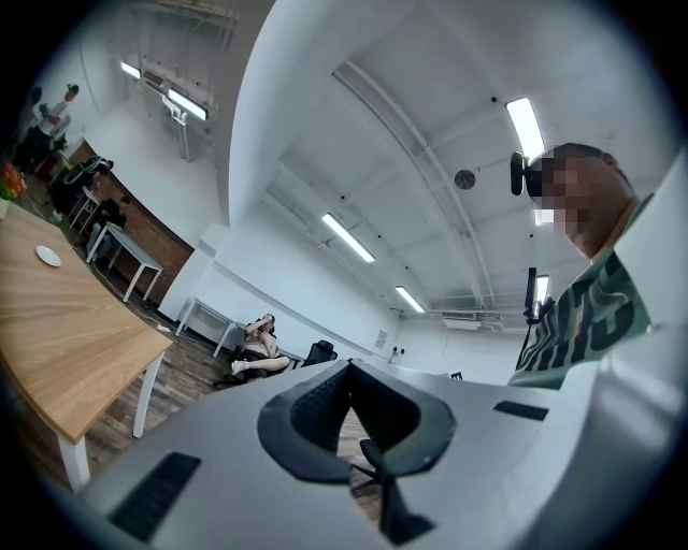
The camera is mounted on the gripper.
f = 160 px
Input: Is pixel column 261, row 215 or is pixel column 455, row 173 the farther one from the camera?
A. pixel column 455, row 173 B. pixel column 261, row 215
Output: B
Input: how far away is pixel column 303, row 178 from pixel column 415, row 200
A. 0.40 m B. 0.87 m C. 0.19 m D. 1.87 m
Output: D
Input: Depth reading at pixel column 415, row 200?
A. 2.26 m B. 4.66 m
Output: A
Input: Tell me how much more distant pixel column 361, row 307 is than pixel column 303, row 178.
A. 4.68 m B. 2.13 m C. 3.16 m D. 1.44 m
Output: B
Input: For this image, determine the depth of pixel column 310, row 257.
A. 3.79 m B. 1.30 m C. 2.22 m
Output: A
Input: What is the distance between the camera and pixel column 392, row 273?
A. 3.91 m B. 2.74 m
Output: A
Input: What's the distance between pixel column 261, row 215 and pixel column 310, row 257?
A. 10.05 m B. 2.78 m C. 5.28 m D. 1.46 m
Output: D
